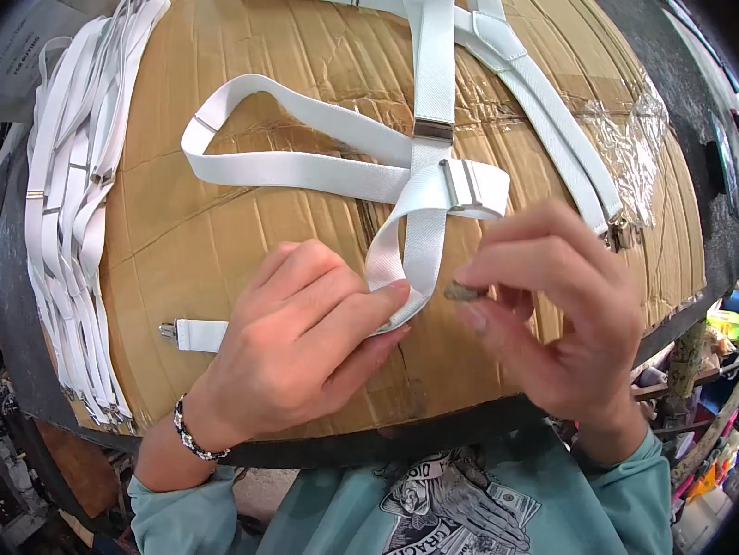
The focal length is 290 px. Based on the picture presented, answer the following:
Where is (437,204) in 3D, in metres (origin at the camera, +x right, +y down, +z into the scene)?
(0.031, -0.034, 0.125)

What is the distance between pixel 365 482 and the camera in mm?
219

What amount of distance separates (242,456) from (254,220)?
0.732ft

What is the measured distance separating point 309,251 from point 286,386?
6.2cm

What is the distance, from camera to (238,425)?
13.7cm

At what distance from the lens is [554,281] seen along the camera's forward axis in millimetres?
84

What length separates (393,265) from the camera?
0.545ft

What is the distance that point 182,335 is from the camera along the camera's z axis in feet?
0.625

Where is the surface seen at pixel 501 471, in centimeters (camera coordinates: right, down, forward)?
(14.3, 20.2, 22.4)

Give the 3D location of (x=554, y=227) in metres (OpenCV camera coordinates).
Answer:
(0.075, -0.021, 0.096)

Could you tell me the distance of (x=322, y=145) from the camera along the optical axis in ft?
0.611

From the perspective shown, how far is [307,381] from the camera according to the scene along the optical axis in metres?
0.109

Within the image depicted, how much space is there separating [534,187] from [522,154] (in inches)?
1.05

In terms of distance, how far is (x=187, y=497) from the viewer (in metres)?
0.158

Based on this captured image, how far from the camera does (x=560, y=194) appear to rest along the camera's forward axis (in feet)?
0.568
